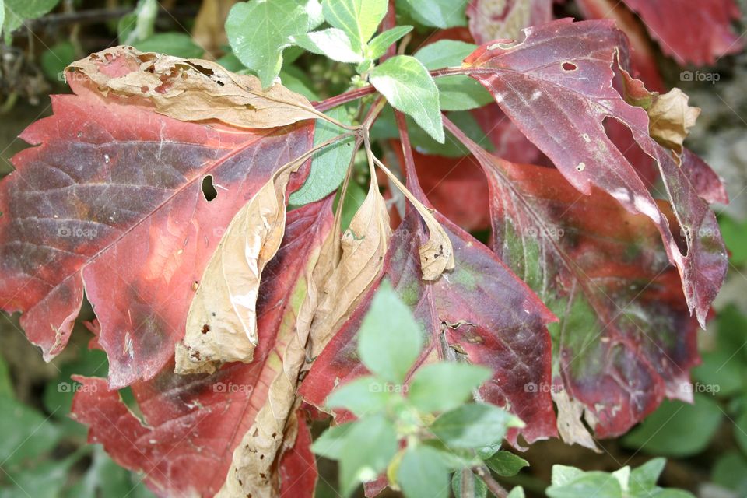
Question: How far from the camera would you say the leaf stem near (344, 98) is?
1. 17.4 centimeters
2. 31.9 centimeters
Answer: 2

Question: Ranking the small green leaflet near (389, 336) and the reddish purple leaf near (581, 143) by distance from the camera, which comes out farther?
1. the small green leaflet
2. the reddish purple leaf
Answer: 2

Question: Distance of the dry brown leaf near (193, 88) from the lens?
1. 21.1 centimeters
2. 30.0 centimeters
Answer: 2

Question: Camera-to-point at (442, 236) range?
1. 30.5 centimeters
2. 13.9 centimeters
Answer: 1

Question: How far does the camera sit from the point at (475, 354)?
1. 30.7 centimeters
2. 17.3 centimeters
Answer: 1

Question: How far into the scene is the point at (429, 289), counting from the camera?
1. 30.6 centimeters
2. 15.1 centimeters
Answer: 1

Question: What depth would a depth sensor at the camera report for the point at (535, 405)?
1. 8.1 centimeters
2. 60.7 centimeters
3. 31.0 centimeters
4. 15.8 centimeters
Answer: 3

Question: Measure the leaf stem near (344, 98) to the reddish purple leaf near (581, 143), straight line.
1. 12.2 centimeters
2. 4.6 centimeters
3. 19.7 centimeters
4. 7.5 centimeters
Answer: 4

